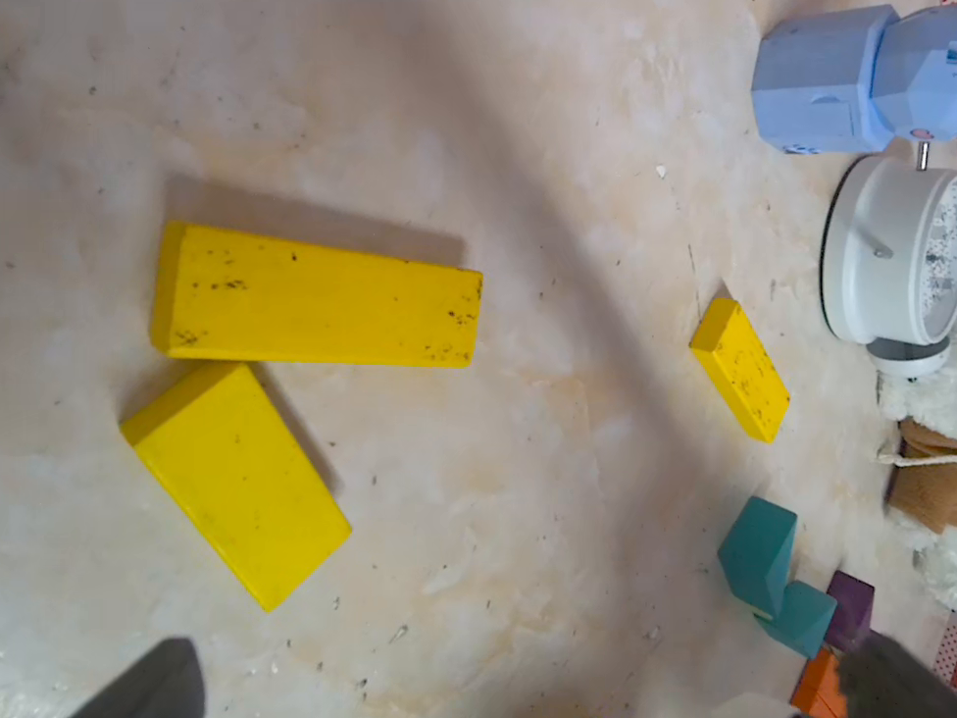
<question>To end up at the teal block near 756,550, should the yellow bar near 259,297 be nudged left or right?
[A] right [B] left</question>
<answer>[A] right</answer>
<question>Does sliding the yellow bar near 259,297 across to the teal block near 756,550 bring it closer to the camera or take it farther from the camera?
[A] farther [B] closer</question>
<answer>[A] farther</answer>
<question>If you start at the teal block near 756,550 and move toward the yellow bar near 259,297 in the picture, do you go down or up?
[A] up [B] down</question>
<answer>[A] up</answer>
